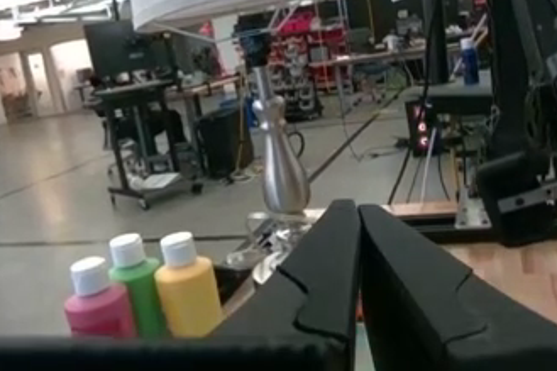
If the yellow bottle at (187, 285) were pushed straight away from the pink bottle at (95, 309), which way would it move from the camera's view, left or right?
Right
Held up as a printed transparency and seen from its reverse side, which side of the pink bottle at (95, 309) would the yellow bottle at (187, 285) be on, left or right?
Left
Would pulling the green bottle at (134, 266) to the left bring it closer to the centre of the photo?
No
